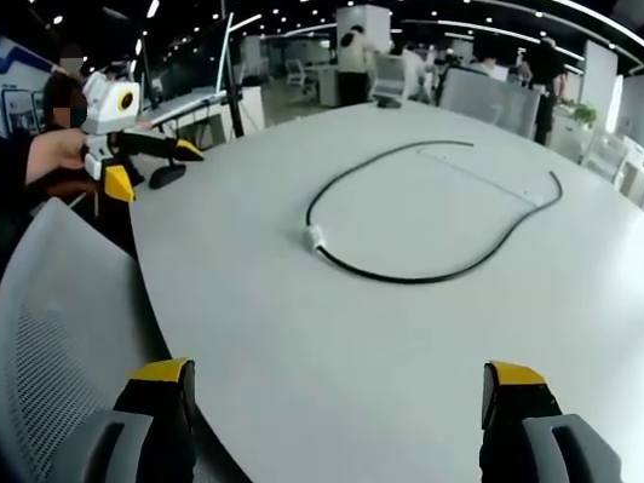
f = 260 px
1. Give me the depth of the point at column 387, row 153.
Somewhere near 20.9 inches.
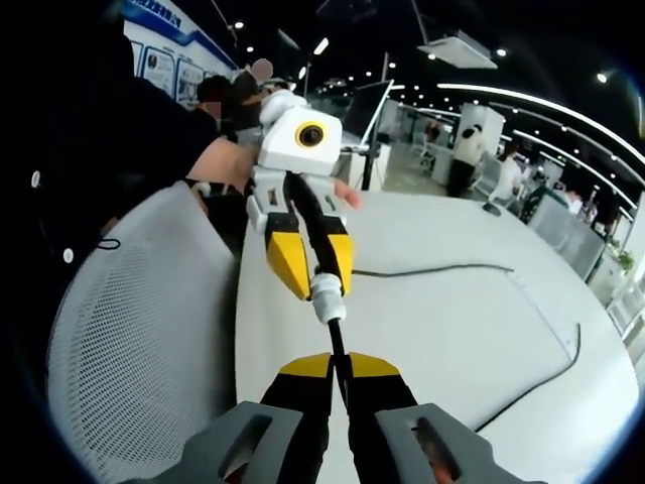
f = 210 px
2. Give me the depth of the point at column 272, row 192.
Somewhere near 7.3 inches.
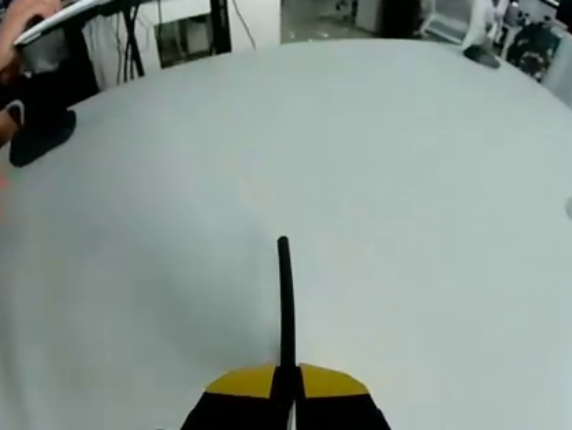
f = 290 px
3. Give me the depth of the point at column 190, row 256.
Somewhere near 6.2 inches.
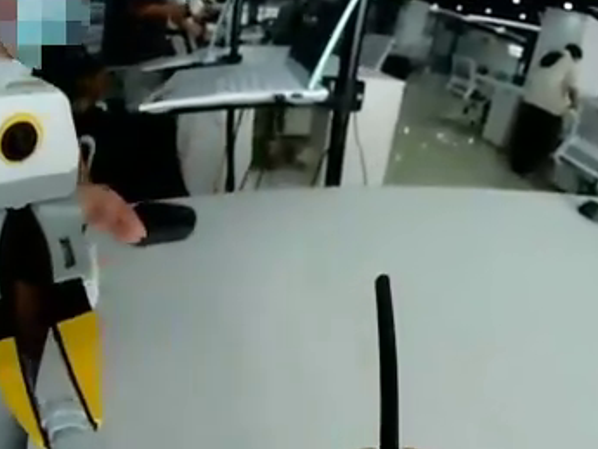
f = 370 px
4. Give me the depth of the point at column 293, row 224.
Somewhere near 18.7 inches.
